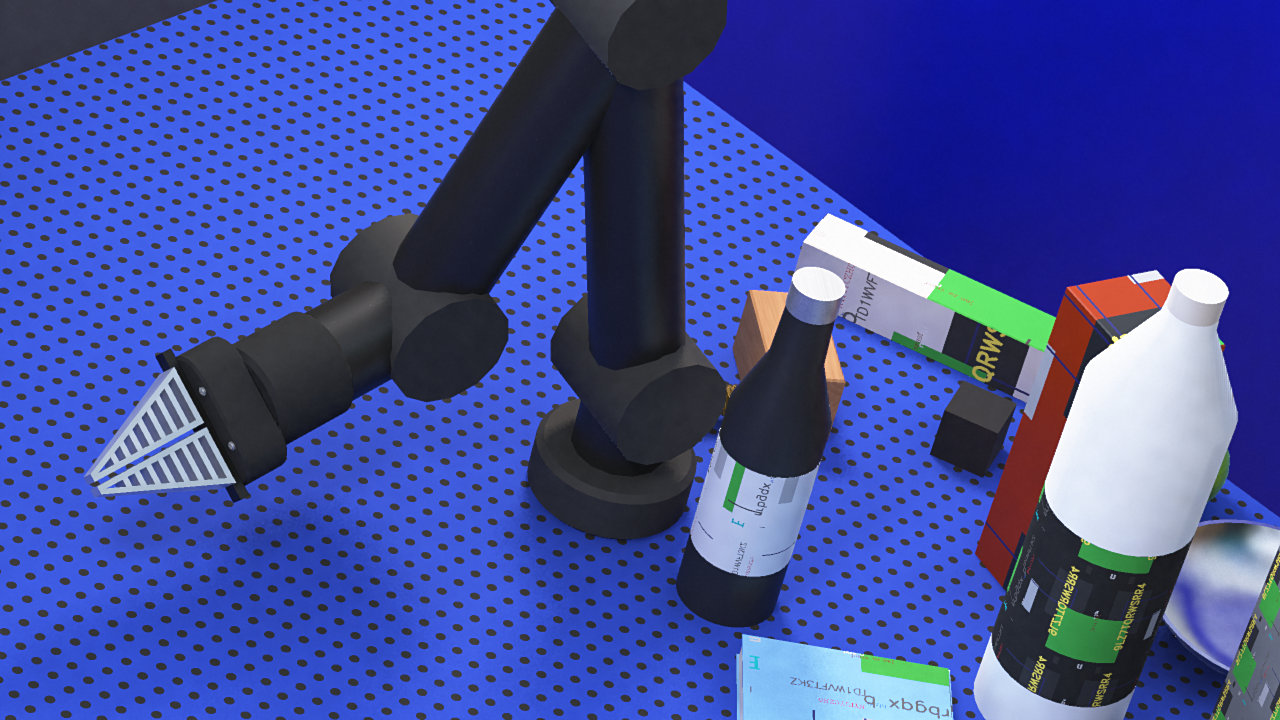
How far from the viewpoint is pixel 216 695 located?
2397 millimetres

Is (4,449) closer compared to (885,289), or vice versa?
(4,449)

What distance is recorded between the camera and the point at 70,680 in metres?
2.382

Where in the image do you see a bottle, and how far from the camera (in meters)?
[1114, 517], 2.397 meters

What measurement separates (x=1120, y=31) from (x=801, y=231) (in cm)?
36.9

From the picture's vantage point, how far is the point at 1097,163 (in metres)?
3.153

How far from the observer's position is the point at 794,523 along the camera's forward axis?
2497mm

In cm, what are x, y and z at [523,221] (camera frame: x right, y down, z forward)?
(-6.4, -7.6, 241.8)

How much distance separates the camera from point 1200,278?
7.733ft

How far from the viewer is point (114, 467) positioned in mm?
2378

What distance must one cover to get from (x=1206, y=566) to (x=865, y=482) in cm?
21.2

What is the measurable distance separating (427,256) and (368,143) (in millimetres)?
402

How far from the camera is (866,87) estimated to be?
10.783ft

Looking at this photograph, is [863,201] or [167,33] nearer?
[167,33]

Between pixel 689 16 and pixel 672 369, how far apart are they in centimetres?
26.1

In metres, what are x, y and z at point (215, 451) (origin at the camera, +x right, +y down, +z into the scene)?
(-0.233, 0.050, 2.403)

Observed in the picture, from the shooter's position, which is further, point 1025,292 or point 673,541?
point 1025,292

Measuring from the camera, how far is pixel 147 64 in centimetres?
284.4
